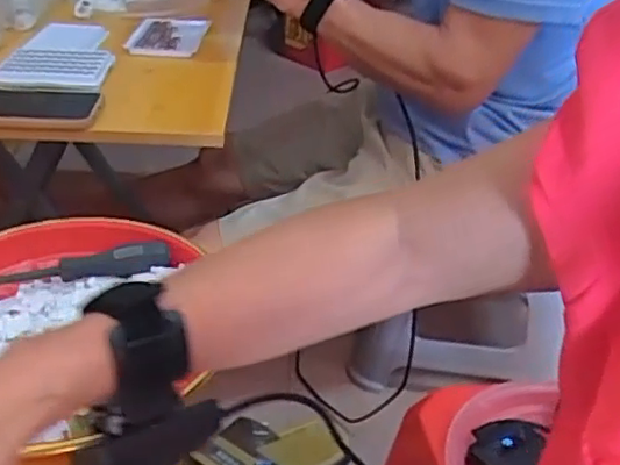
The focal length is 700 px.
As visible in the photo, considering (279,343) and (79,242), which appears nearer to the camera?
(279,343)

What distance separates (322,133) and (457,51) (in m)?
0.403

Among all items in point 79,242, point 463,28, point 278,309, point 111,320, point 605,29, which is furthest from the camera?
point 463,28

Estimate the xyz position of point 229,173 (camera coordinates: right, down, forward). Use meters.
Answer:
(-0.138, -0.098, 1.167)

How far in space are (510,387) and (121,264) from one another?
44.3 cm

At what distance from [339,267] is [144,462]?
0.421 ft

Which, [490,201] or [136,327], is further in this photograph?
[490,201]

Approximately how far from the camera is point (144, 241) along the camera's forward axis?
51.8 cm

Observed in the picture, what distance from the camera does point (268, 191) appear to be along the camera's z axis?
1.177 meters

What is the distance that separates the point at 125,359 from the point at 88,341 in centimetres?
1.8

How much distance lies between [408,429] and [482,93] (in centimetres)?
37.8

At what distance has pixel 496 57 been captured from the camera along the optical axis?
776mm

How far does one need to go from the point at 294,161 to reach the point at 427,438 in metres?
0.545

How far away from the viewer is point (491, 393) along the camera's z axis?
0.742m

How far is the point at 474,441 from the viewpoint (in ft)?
2.276

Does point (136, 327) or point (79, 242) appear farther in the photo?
point (79, 242)

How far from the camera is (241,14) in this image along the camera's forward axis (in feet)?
3.464

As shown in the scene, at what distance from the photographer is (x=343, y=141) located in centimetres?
113.9

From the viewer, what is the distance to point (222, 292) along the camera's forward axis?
0.325 meters

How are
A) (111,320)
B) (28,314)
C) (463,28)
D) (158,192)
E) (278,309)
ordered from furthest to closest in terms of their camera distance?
1. (158,192)
2. (463,28)
3. (28,314)
4. (278,309)
5. (111,320)

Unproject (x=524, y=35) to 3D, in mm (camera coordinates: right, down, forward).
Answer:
(217, -205, 765)

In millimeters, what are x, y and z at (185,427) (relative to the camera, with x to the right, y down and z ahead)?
(-59, 92, 327)

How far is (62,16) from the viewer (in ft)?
3.173
